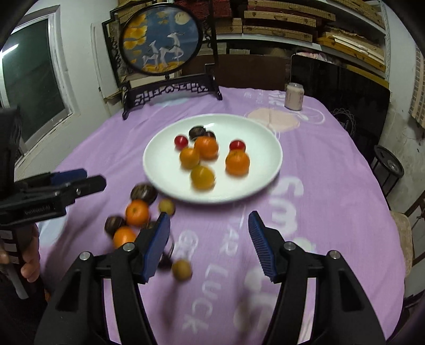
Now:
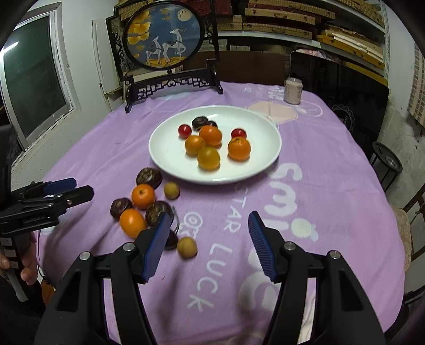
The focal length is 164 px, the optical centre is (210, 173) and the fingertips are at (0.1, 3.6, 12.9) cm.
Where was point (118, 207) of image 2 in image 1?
[112, 224]
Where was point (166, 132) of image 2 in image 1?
[161, 144]
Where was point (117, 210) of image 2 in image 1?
[111, 228]
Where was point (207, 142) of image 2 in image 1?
[203, 155]
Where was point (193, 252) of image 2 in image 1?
[187, 275]
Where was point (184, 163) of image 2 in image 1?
[179, 179]
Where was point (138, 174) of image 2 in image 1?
[132, 189]
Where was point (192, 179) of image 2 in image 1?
[187, 197]
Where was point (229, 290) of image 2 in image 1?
[225, 313]
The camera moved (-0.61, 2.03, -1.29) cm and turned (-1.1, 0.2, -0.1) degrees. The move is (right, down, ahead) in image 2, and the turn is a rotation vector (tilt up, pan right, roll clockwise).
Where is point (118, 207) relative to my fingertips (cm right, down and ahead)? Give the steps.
Same point in image 1: (112, 224)
Lens distortion: too large to triangulate
Depth ~ 21.3 cm
Right of the camera ~ -13.7 cm
Down from the camera ~ 5.0 cm
Offset = (right, down, depth) - fingertips = (-13.7, 5.0, 21.3) - (0.1, 3.6, 12.9) = (-13.8, 1.4, 8.4) cm
Between the fingers? no
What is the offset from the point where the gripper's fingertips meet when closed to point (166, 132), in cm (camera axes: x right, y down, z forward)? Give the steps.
Same point in image 1: (161, 144)
Lens distortion: small
Without the rotation = (161, 144) rotated by (1.1, -0.2, 0.1) degrees = (160, 141)
Disparity in y = 141 - 132 = 9 px, too small to triangulate
Depth ~ 34.6 cm
Right of the camera ~ -9.8 cm
Down from the camera ~ -9.1 cm
Offset = (right, down, depth) - fingertips = (-9.8, -9.1, 34.6) - (0.1, 3.6, 12.9) = (-9.9, -12.7, 21.7) cm
Between the fingers? no
